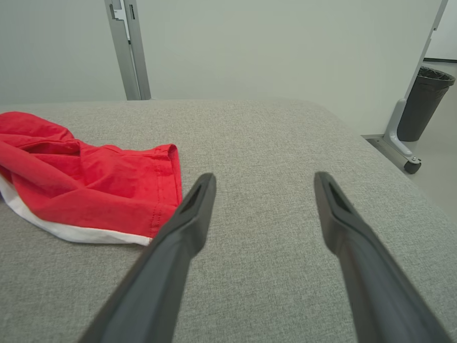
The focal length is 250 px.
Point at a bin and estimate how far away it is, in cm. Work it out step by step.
Location: (434, 81)
Edge pixels: (409, 141), (438, 70)
Size in the image = √((438 − 409)² + (141 − 70)²) = 77 px
Real size ≈ 34.1 cm
Depth = focal length × real size ÷ size in the image = 250 × 34.1 ÷ 77 = 110.7 cm
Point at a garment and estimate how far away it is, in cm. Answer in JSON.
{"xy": [97, 194], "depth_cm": 19.8}
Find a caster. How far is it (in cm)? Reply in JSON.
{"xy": [411, 167], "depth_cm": 98.4}
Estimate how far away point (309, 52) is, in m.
0.792
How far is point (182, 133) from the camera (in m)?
0.347
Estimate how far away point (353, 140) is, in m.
0.396
